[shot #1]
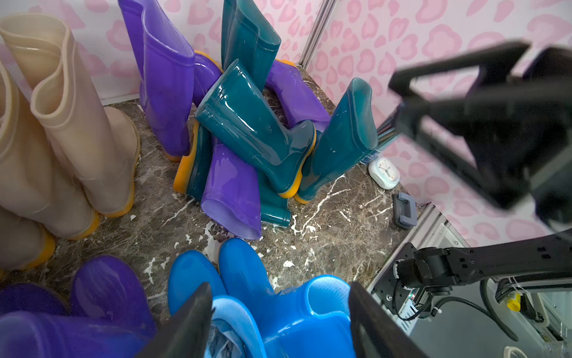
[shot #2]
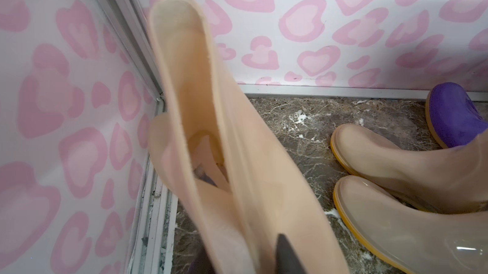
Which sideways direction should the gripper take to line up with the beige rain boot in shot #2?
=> Right
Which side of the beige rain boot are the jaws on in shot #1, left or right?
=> Right
